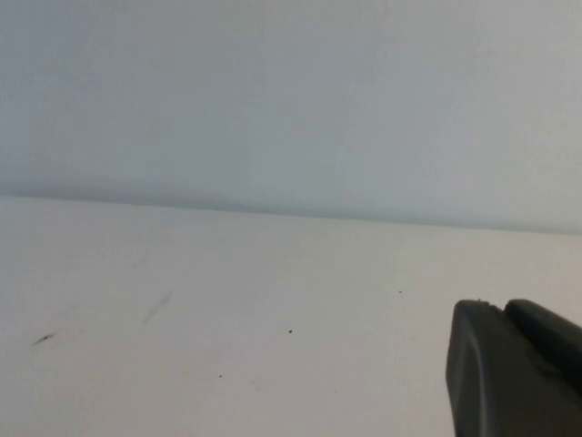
Q: What is the distance between the camera and point 388,241 in centimeters?
A: Point 388,241 has a depth from the camera of 69.3 centimetres.
Q: Camera-to-point 25,311 range in centimeters?
A: The depth of point 25,311 is 52.4 centimetres.
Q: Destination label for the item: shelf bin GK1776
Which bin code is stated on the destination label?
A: Bin GK1776
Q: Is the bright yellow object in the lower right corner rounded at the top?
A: It is rounded, but dark, not yellow.
Q: Does the pale wall at 291,91 sit beyond the 43 centimetres mark from the camera? (yes/no)
A: yes
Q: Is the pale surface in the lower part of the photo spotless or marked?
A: The surface is marked with a few small dark specks and streaks.
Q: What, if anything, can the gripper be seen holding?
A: The gripper cannot be seen holding anything.
Q: Compute the norm of the vector from point 454,251 to the pale wall at 291,91. Give it in centimeters.
A: A string stretched from point 454,251 to the pale wall at 291,91 would measure 28.3 centimetres.
